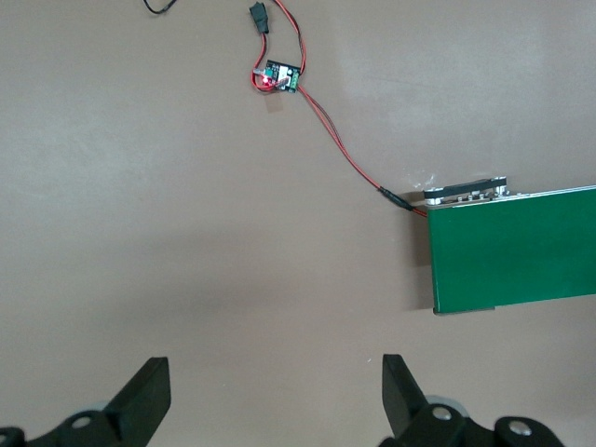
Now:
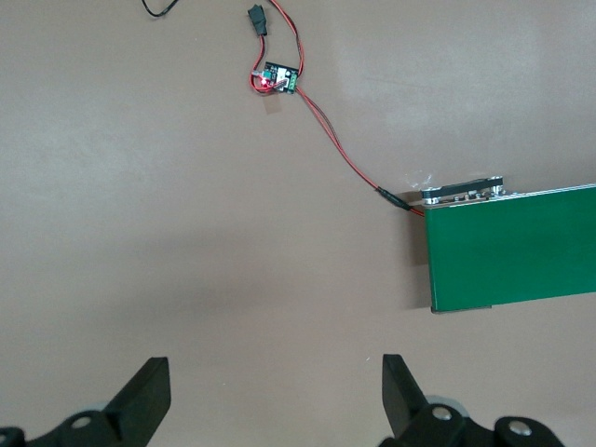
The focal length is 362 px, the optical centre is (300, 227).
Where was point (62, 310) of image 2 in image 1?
[61, 310]
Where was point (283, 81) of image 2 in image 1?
[285, 79]
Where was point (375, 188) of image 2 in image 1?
[378, 188]
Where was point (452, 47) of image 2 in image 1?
[455, 46]
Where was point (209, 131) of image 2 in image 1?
[210, 130]
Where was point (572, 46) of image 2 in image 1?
[577, 45]
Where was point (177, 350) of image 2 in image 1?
[177, 350]
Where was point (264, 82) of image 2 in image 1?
[266, 80]
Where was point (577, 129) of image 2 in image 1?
[582, 130]
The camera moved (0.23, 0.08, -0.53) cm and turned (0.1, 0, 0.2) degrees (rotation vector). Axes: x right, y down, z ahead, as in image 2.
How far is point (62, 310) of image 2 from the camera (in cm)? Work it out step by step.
Match in image 1: (61, 310)
Lens distortion: small
Without the rotation = (61, 310) rotated by (-0.1, 0, -0.2) degrees = (61, 311)
Shift in x = 61 − 62 = -1 px, too small to triangulate
Depth ≈ 60.2 cm
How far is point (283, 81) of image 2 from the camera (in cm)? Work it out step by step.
Match in image 1: (285, 79)
Lens distortion: small
Without the rotation = (285, 79) rotated by (-0.1, 0, -0.2) degrees = (284, 80)
Shift in x = 284 − 283 = 1 px, too small to triangulate
Depth ≈ 51.5 cm
